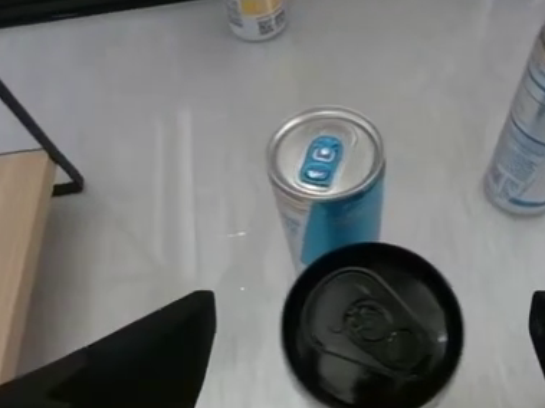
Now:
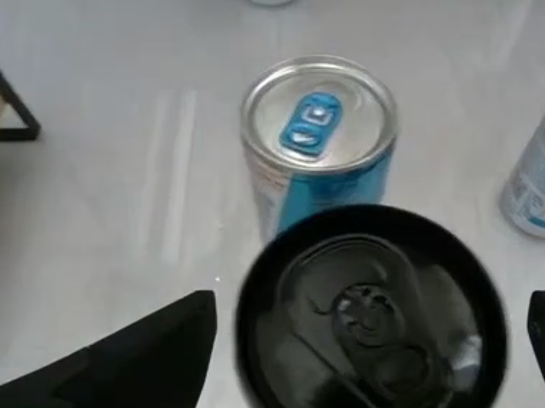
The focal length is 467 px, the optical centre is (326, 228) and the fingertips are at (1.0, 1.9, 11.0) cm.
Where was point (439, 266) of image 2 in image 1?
[412, 277]
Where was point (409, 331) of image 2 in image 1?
[396, 323]
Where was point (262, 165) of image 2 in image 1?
[288, 198]
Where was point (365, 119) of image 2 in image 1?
[361, 152]
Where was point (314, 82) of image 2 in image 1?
[318, 127]
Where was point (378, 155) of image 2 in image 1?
[374, 178]
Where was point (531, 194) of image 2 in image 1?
[507, 180]
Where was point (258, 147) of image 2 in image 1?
[283, 184]
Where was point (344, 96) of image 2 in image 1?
[342, 136]
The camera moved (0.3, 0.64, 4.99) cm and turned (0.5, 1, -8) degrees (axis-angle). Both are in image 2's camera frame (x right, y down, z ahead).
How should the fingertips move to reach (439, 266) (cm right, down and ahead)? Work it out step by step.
Match in image 1: (412, 277)
Lens distortion: too large to triangulate
Estimated depth ≈ 9.9 cm
Right of the camera = (x - centre x) * depth / focal length = (439 - 326) * 9.9 / 467 = 2.4 cm
Down from the camera = (y - centre y) * depth / focal length = (266 - 228) * 9.9 / 467 = 0.8 cm
Offset = (right, down, depth) - fingertips = (2.4, 0.8, 9.9) - (1.0, 1.9, 11.0) = (1.4, -1.1, -1.1) cm
Is that point where the fingertips would close? maybe
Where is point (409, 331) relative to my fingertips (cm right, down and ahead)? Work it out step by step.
Match in image 1: (396, 323)
Lens distortion: too large to triangulate
Estimated depth ≈ 9.0 cm
Right of the camera = (x - centre x) * depth / focal length = (409 - 326) * 9.0 / 467 = 1.6 cm
Down from the camera = (y - centre y) * depth / focal length = (331 - 228) * 9.0 / 467 = 2.0 cm
Offset = (right, down, depth) - fingertips = (1.6, 2.0, 9.0) - (1.0, 1.9, 11.0) = (0.6, 0.1, -2.0) cm
Is that point where the fingertips would close? yes
